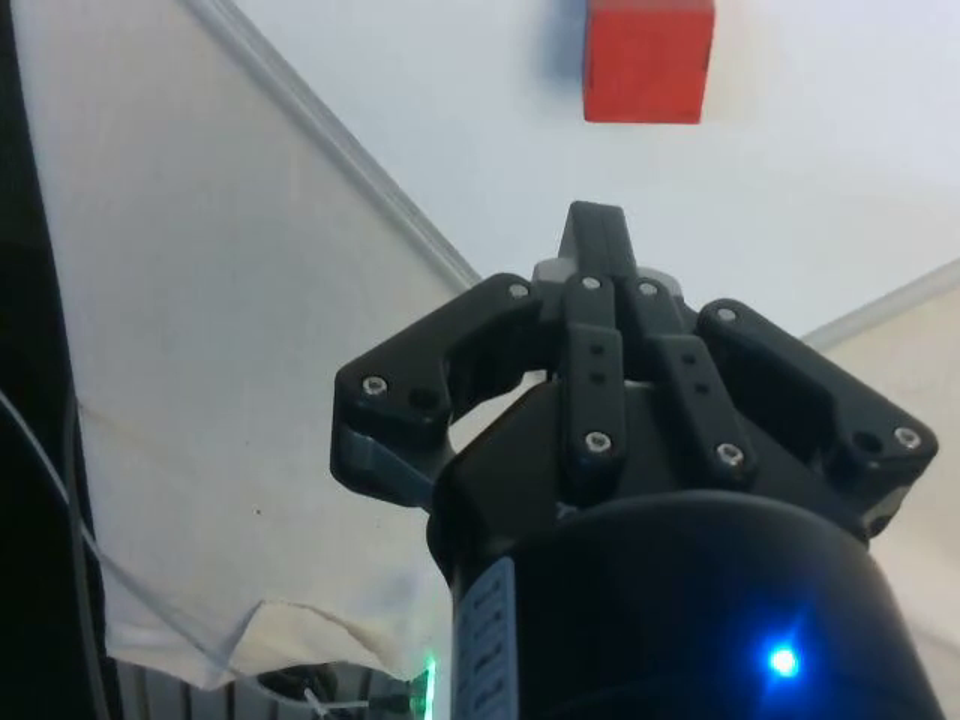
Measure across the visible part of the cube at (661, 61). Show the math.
Actual span ≈ 4.8 cm
Edges: (587, 61), (708, 61)
Apparent span = 708 - 587 = 121 px
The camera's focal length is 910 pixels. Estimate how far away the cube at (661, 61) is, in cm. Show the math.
Depth = focal length × actual span / apparent span = 910 × 4.8 / 121 = 36.1 cm
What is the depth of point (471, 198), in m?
0.486
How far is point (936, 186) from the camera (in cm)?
47.0
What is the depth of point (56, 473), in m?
0.667
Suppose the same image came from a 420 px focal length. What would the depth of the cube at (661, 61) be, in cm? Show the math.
Depth = focal length × actual span / apparent span = 420 × 4.8 / 121 = 16.7 cm
